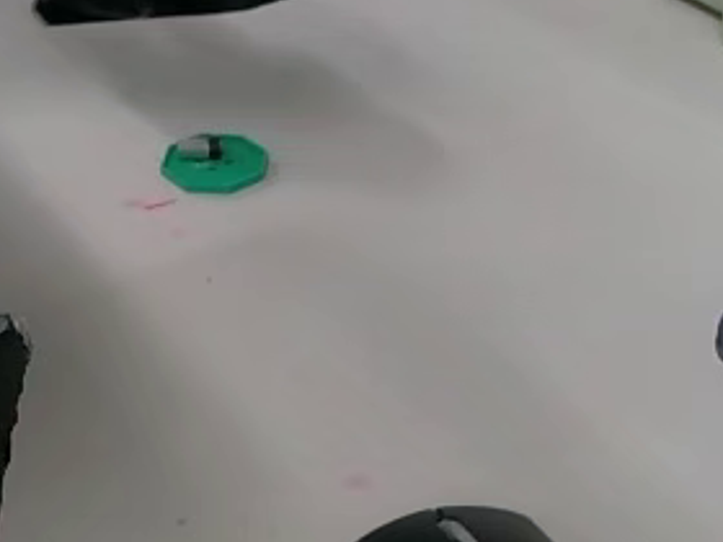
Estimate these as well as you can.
Looking at point column 169, row 365 and the green disc seen at column 218, row 158, the camera sits closer to point column 169, row 365.
The z-distance from the camera to point column 187, row 171 is 43.1 cm.
The estimated depth of point column 564, row 463 from the camera is 31.1 cm.
From the green disc seen at column 218, row 158 to point column 564, row 463 it is 20.9 cm.
The image puts point column 246, row 473 at a depth of 30.1 cm.
Point column 166, row 205 has a depth from the camera of 41.8 cm.
The distance from the camera to point column 42, row 3 comes out to 42.3 cm.
From where the picture was taken, point column 104, row 94 is about 49.6 cm away.
